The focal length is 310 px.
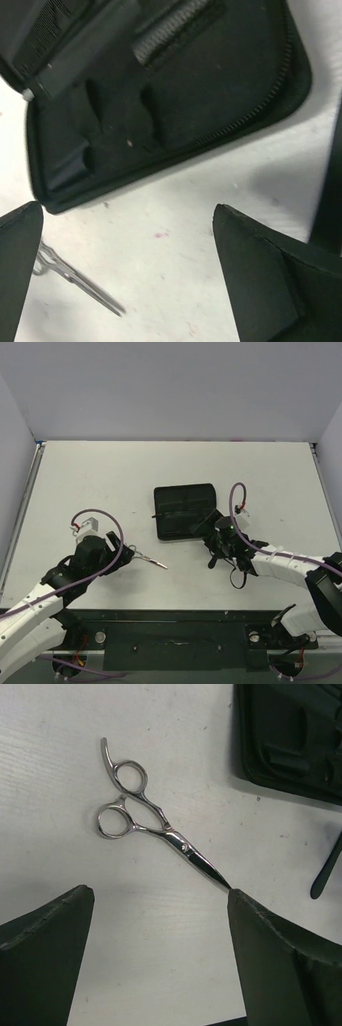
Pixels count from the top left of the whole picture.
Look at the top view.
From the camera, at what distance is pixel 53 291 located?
1.069ft

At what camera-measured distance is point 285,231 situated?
16.4cm

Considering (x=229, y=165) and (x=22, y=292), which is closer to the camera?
(x=22, y=292)

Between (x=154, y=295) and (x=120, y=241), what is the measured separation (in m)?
0.047

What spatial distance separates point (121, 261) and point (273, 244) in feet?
0.568

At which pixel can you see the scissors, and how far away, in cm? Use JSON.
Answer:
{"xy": [76, 278], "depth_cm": 29.3}

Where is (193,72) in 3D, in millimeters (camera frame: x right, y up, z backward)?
(11, 50, -160)

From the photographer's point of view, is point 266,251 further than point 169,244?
No

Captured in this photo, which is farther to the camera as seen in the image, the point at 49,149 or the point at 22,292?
the point at 49,149

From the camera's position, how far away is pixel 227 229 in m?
0.132

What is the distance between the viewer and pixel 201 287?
0.203 metres

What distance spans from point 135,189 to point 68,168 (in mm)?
53

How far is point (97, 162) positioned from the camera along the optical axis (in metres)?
0.210

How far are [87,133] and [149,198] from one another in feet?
0.208

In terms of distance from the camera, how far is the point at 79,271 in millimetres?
287

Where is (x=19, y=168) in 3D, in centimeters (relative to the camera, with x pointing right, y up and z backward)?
(-16.5, 0.3, -31.9)

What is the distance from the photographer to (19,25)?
0.227 meters

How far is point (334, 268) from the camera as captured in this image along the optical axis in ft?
0.248
